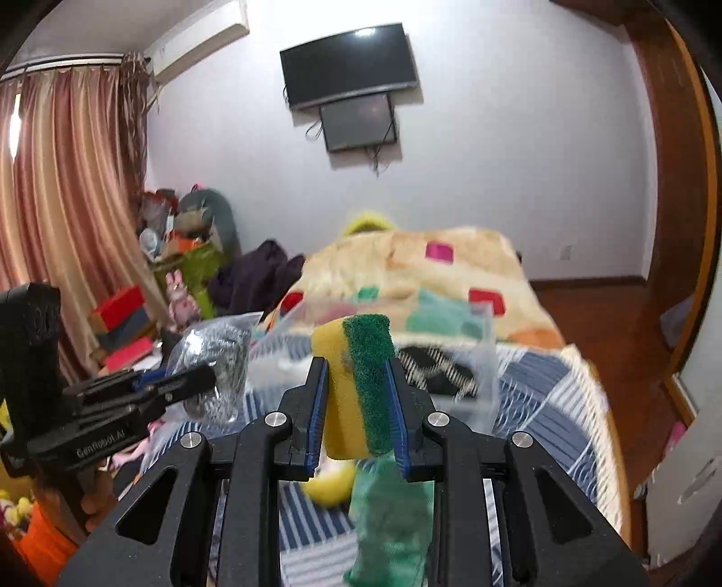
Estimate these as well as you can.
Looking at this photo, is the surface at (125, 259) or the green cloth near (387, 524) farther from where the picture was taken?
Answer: The surface at (125, 259) lies farther out.
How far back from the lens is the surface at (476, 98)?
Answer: 110.5 cm, roughly.
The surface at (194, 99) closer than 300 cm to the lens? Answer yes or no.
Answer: yes
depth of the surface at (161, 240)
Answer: 156.2 cm from the camera.
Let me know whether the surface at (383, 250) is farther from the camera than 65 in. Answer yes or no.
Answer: no
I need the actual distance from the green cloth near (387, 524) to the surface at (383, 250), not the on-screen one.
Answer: About 75.9 cm, straight-line.
